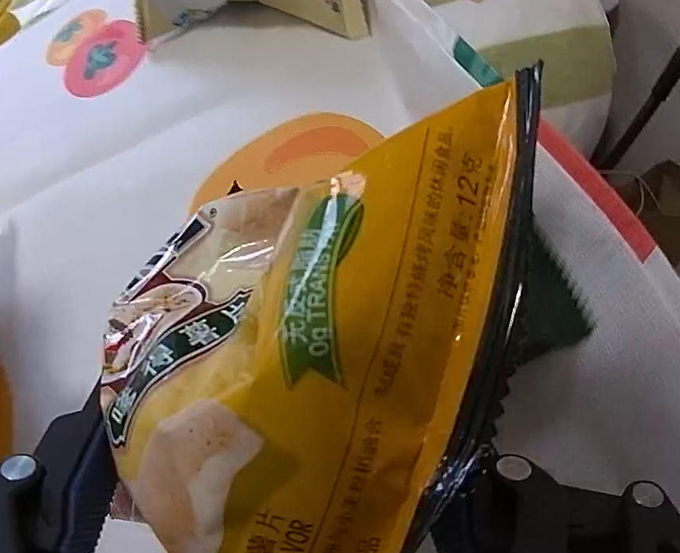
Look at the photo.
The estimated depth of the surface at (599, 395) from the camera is 4.6 inches.
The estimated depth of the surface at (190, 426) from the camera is 2.7 inches.
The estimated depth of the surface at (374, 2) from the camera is 8.1 inches.
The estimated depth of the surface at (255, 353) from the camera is 2.8 inches.
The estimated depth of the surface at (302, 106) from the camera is 8.0 inches.
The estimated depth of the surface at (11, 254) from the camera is 7.9 inches.
